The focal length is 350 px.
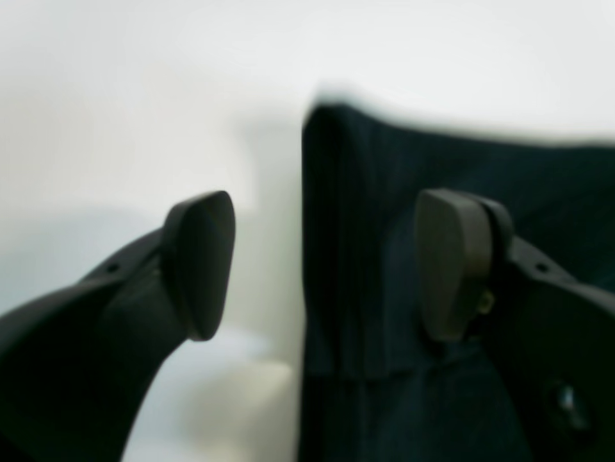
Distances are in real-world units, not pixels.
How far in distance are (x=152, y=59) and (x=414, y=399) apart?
19.0 cm

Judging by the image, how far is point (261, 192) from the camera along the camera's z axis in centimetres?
16.0

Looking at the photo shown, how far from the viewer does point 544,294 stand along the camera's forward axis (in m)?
0.07

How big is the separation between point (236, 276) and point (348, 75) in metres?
0.11

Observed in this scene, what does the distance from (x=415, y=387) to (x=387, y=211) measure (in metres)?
0.07

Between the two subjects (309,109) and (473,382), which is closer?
(473,382)

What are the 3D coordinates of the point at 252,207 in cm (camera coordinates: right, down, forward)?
(-2.4, -1.0, 15.8)

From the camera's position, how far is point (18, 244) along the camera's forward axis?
0.502ft

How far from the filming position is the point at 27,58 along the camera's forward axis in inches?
6.87

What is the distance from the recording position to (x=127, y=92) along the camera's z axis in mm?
171

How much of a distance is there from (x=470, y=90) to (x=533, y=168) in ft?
0.17

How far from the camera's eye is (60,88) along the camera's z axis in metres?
0.17

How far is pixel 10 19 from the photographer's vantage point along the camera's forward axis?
0.18 metres

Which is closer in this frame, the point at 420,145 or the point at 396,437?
the point at 396,437

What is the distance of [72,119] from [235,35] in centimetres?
8.6

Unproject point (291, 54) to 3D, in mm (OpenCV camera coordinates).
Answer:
(-7, -89, 177)

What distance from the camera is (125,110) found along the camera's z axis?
0.553 feet

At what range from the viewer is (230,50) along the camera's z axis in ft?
0.58

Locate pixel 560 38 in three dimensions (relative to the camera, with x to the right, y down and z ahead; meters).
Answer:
(0.141, -0.107, 0.182)

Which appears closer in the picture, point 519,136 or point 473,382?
point 473,382

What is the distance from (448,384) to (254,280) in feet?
0.28
